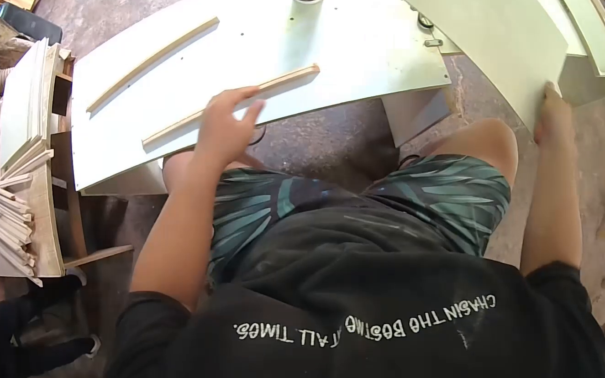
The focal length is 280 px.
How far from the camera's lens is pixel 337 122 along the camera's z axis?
1.02m

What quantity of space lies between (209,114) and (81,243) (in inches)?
35.06

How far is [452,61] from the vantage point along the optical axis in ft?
3.18

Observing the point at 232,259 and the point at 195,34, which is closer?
the point at 232,259

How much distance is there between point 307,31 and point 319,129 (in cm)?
51.8

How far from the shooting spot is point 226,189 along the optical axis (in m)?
0.49

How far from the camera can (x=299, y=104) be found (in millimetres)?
517

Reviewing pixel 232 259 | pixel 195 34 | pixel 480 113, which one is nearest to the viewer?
pixel 232 259

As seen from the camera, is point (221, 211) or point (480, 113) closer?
point (221, 211)

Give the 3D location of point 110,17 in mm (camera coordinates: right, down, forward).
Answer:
(-1092, -998, 1106)

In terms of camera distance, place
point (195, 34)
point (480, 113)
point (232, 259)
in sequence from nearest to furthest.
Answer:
point (232, 259), point (195, 34), point (480, 113)

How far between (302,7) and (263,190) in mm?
402

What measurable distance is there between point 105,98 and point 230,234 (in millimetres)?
506

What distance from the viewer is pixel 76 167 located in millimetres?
576

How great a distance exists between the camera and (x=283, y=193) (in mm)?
488

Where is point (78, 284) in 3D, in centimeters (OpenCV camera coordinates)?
(-126.2, 52.1, 114.4)

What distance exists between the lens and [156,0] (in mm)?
1095

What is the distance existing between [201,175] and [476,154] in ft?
1.58

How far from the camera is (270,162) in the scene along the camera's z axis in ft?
3.44

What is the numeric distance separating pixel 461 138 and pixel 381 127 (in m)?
0.54

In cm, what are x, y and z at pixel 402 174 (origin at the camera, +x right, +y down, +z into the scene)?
(18.7, -2.7, 50.3)

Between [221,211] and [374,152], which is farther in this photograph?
[374,152]

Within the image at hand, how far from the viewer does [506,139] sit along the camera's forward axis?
0.44 metres
